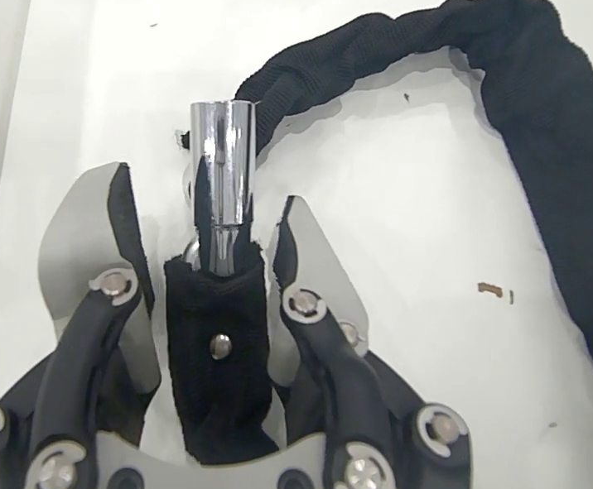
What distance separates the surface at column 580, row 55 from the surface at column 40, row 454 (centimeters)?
17.8 centimeters
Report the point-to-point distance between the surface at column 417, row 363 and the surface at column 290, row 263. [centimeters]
5.4 centimeters
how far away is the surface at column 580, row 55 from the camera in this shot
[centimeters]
13.5 centimeters
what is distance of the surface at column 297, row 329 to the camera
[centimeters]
8.8 centimeters
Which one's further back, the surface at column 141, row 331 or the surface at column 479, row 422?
The surface at column 479, row 422
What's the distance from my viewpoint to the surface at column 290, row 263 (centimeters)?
10.8 centimeters
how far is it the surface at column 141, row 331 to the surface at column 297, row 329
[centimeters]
3.4 centimeters
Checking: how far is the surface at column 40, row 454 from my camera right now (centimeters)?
5.7 centimeters
